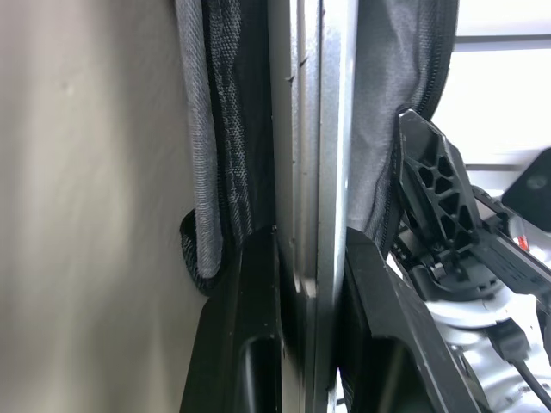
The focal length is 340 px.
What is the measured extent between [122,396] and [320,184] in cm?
7.1

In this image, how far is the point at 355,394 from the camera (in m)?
0.062

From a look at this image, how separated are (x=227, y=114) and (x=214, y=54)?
0.045 feet

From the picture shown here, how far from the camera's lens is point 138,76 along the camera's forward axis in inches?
3.07

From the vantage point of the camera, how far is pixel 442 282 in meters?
0.164

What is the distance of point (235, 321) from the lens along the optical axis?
59 millimetres

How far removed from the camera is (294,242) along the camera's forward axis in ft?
0.217

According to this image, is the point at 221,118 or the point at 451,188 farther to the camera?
the point at 451,188

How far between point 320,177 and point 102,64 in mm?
53

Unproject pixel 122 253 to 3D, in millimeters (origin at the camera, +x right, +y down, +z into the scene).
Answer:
(-36, 11, 79)

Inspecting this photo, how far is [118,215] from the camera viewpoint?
7.8 centimetres

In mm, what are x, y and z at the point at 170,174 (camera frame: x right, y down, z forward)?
(-27, -8, 86)

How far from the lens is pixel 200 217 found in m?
0.089

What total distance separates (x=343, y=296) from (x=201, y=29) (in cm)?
6.6

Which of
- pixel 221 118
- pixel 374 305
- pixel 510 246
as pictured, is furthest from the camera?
pixel 510 246

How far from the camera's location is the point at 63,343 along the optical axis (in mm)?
69

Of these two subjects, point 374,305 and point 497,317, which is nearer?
point 374,305

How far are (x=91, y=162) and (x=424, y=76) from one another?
0.362ft

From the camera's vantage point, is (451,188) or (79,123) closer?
(79,123)

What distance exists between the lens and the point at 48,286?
2.57 inches

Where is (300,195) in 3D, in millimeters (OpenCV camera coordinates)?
(4, -2, 62)

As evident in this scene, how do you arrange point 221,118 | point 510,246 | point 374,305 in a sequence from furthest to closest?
point 510,246 > point 221,118 > point 374,305

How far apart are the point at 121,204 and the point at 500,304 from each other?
18.0 cm
